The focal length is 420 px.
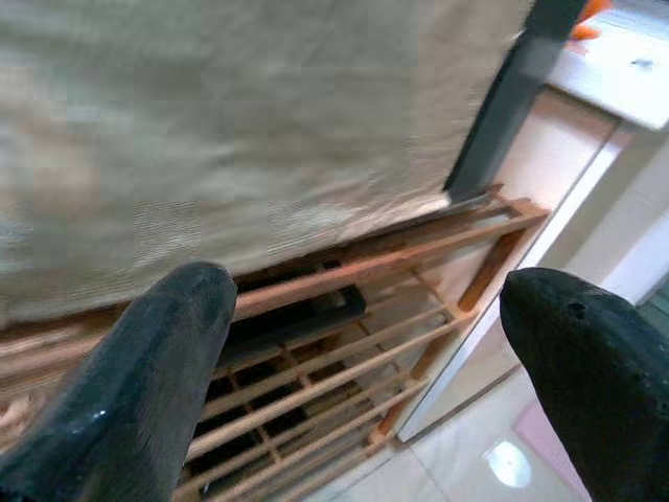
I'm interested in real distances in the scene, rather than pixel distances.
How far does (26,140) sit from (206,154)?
6.9 centimetres

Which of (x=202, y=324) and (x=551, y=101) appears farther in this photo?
(x=551, y=101)

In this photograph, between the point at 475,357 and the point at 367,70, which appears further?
the point at 475,357

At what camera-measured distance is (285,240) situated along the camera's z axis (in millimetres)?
268

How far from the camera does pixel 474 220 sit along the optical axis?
1.495 ft

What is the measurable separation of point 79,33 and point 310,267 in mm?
209

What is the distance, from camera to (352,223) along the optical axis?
0.995 ft

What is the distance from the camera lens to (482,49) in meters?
0.279

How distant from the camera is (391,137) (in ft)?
0.903

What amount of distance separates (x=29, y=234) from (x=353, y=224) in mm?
192

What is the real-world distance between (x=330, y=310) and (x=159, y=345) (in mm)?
445

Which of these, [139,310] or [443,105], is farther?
[443,105]

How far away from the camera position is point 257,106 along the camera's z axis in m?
0.201

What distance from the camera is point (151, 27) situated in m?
0.157

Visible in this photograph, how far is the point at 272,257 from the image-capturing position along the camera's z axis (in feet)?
0.883

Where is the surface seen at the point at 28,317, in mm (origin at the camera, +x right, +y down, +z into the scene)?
(-146, 34, 200)

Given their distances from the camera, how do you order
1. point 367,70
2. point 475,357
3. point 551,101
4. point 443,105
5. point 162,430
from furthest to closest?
point 475,357 → point 551,101 → point 443,105 → point 367,70 → point 162,430

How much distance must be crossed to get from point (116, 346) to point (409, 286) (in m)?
0.612

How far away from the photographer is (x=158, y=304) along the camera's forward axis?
71 millimetres

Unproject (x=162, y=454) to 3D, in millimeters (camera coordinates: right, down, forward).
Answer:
(-27, 33, 67)

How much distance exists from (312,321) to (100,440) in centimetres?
43.7

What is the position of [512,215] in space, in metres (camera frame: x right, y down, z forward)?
(0.211, -0.035, 0.499)

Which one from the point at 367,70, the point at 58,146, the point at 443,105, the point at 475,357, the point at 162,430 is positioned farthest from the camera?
the point at 475,357
